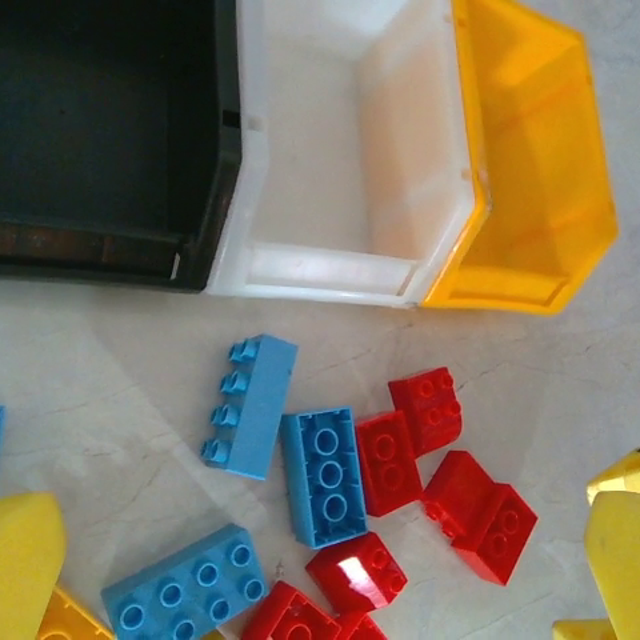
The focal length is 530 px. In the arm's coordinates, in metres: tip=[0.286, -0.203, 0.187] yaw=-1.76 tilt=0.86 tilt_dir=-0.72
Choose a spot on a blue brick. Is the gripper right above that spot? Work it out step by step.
Blue brick: pixel (246, 420)
Where the gripper would land: (133, 484)
Offset right in the image ≈ 0.039 m
Offset up in the image ≈ 0.027 m
Image right, in the arm's axes = (cos(yaw), sin(yaw)) = (cos(-1.76), sin(-1.76)) = (-0.188, -0.982)
Image up, in the arm's axes = (-sin(yaw), cos(yaw)) = (0.982, -0.188)
Move = offset right * image right + offset up * image up = 0.039 * (-0.188, -0.982) + 0.027 * (0.982, -0.188) = (0.019, -0.043) m
New position = tip + move = (0.286, -0.203) + (0.019, -0.043) = (0.305, -0.246) m
Distance to move = sqrt(0.019^2 + (-0.043)^2) = 0.047 m
Lined up (within 0.02 m)? 0.047 >= 0.02, so no
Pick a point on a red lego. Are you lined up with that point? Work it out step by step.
Red lego: pixel (386, 452)
Where the gripper would land: (133, 484)
Offset right in the image ≈ 0.123 m
Offset up in the image ≈ 0.013 m
Image right, in the arm's axes = (cos(yaw), sin(yaw)) = (cos(-1.76), sin(-1.76)) = (-0.188, -0.982)
Image up, in the arm's axes = (-sin(yaw), cos(yaw)) = (0.982, -0.188)
Move = offset right * image right + offset up * image up = 0.123 * (-0.188, -0.982) + 0.013 * (0.982, -0.188) = (-0.010, -0.123) m
New position = tip + move = (0.286, -0.203) + (-0.010, -0.123) = (0.276, -0.326) m
Distance to move = sqrt((-0.010)^2 + (-0.123)^2) = 0.123 m
Lined up (within 0.02 m)? 0.123 >= 0.02, so no
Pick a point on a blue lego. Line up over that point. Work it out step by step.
Blue lego: pixel (318, 439)
Where the gripper would land: (133, 484)
Offset right in the image ≈ 0.085 m
Offset up in the image ≈ 0.020 m
Image right, in the arm's axes = (cos(yaw), sin(yaw)) = (cos(-1.76), sin(-1.76)) = (-0.188, -0.982)
Image up, in the arm's axes = (-sin(yaw), cos(yaw)) = (0.982, -0.188)
Move = offset right * image right + offset up * image up = 0.085 * (-0.188, -0.982) + 0.020 * (0.982, -0.188) = (0.004, -0.087) m
New position = tip + move = (0.286, -0.203) + (0.004, -0.087) = (0.290, -0.290) m
Distance to move = sqrt(0.004^2 + (-0.087)^2) = 0.087 m
Lined up before moving (within 0.02 m)? 0.087 >= 0.02, so no
